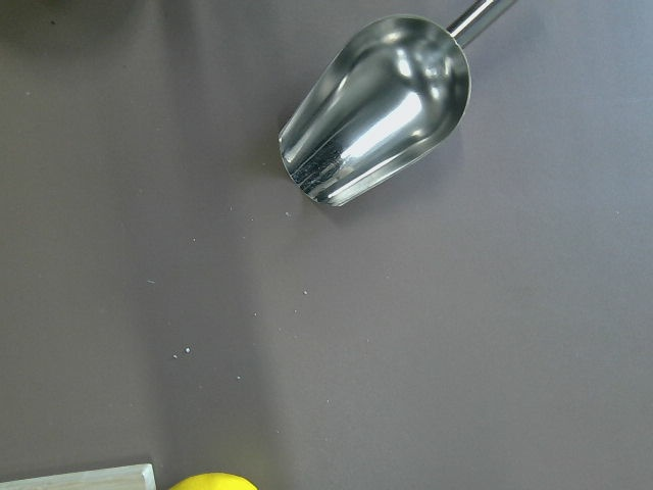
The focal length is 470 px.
the metal scoop near <382, 107> z-depth:
34 cm
depth to the spot at <585, 111>:
37 cm
the spot at <534, 215> camera distance:
37 cm
viewer distance to the spot at <272, 456>:
37 cm
the spot at <200, 67> camera range:
37 cm
depth reading for the spot at <576, 58>:
37 cm
estimated depth of the spot at <134, 417>:
37 cm
lens-to-spot at <324, 244> distance:
37 cm
